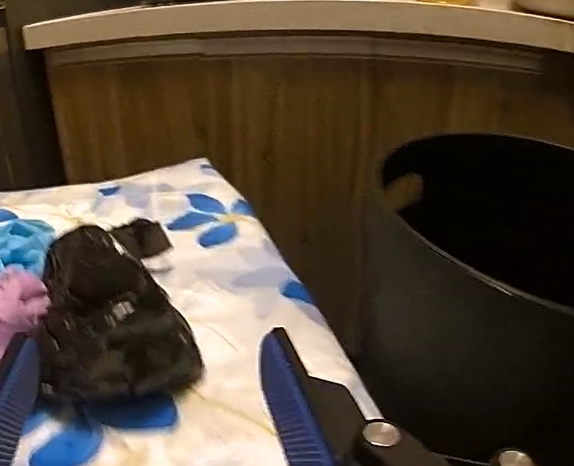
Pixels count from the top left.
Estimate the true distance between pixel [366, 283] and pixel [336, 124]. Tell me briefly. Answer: Looks like 56.1 cm.
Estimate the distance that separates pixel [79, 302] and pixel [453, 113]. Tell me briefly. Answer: Roughly 71.7 cm.
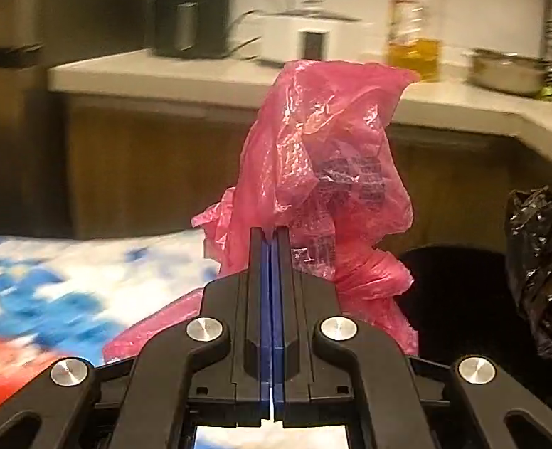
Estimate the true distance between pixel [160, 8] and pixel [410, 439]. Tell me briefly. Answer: Looks like 116.3 cm.
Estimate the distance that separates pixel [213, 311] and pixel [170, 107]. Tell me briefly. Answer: Roughly 80.5 cm.
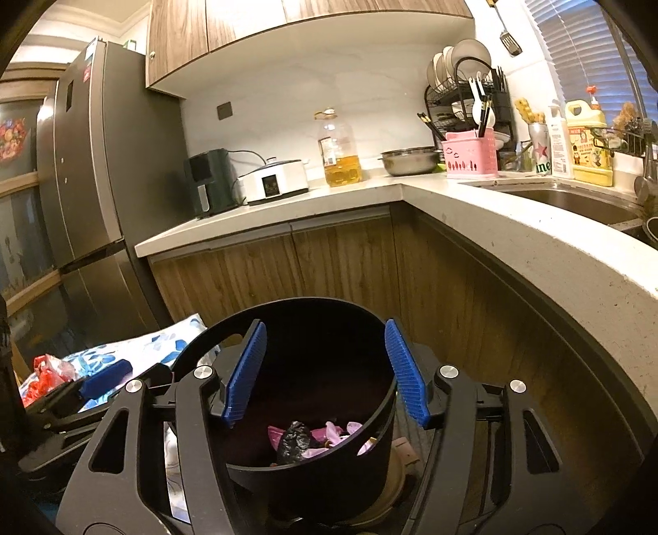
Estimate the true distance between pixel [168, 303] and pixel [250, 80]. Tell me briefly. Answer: Looks like 116.6 cm.
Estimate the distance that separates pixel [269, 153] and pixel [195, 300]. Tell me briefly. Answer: Roughly 78.3 cm.
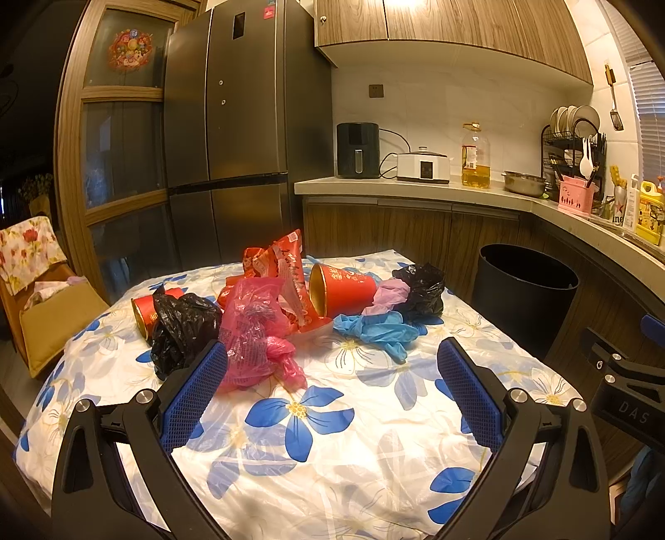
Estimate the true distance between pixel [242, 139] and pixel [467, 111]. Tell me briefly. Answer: Looks like 122.2 cm.
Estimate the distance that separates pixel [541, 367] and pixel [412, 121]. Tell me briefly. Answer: Roughly 141.8 cm.
